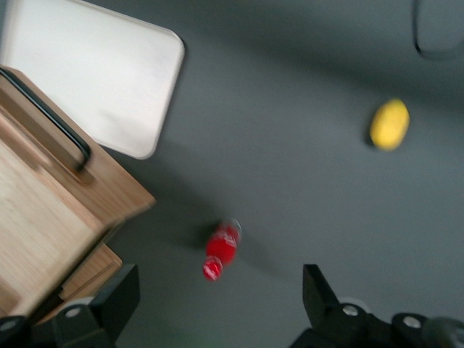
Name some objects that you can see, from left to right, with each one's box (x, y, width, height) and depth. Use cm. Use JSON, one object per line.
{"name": "white tray", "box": [0, 0, 184, 159], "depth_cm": 59.3}
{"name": "wooden drawer box", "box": [0, 66, 154, 251], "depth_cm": 30.6}
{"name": "red bottle", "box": [203, 220, 38, 61], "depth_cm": 48.5}
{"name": "yellow lemon", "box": [370, 99, 40, 52], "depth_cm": 50.0}

